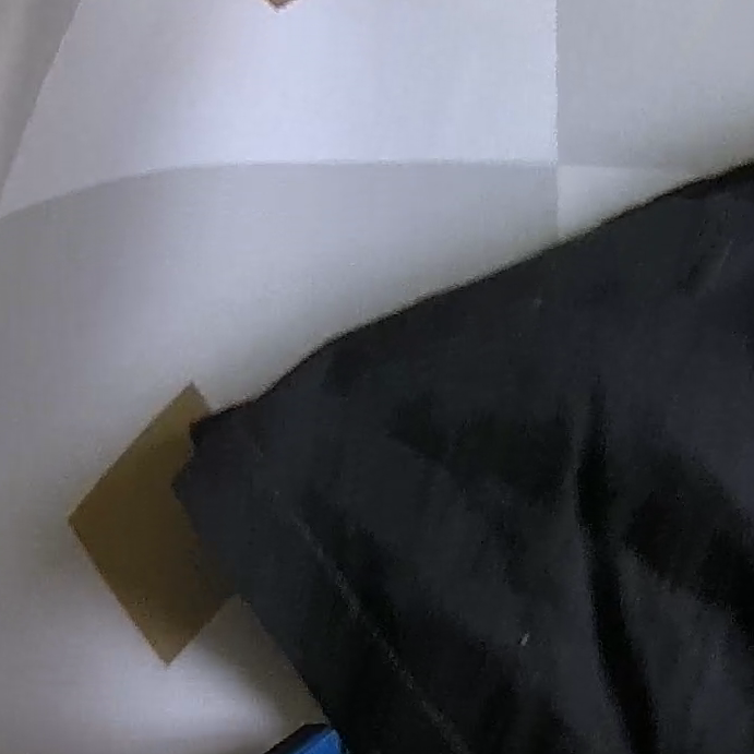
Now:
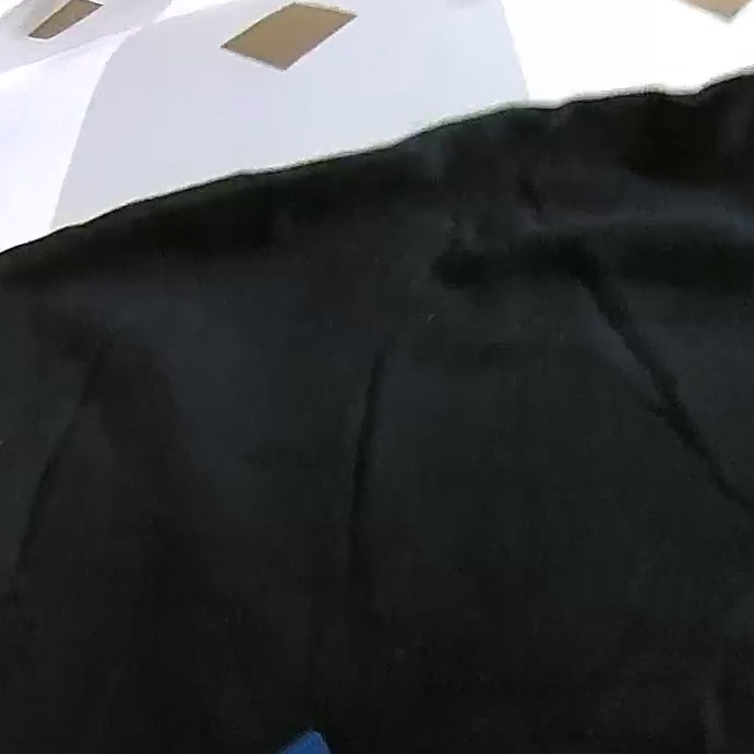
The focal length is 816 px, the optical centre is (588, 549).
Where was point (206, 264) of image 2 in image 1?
out of view
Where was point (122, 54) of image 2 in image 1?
out of view
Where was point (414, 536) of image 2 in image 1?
out of view
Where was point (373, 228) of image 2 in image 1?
out of view
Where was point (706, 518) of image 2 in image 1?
out of view
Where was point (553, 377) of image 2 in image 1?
out of view
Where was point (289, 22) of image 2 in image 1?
out of view
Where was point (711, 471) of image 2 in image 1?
out of view
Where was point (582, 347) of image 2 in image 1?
out of view
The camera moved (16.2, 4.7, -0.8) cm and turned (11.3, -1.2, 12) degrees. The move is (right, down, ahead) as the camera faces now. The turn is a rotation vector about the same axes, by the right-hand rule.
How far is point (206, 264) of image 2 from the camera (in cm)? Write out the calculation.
Same point in image 1: out of view, so can't triangulate
Depth: about 19.8 cm
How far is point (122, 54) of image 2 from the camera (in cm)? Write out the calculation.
Same point in image 1: out of view, so can't triangulate
Depth: about 26.3 cm
